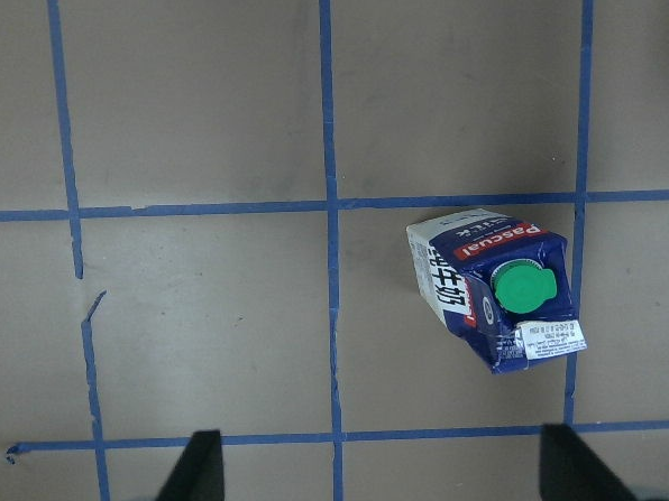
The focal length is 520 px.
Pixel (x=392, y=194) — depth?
It's 19.5 in away.
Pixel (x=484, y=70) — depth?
It's 18.7 in away.
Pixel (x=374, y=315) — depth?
It's 20.3 in away.
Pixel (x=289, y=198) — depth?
It's 19.5 in away.
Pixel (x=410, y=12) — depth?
It's 18.4 in away.
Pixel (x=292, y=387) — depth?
It's 20.8 in away.
